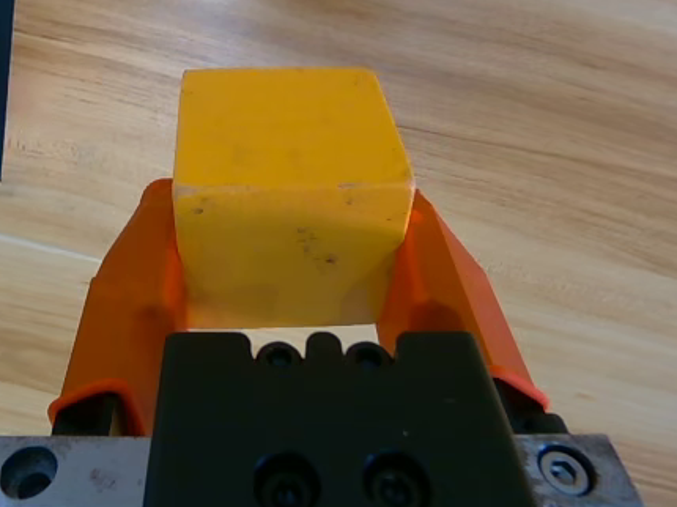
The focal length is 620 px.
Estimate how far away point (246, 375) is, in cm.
7.6
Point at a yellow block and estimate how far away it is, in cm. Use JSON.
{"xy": [293, 181], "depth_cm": 10.8}
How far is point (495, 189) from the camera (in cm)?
24.7
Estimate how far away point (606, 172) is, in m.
0.240
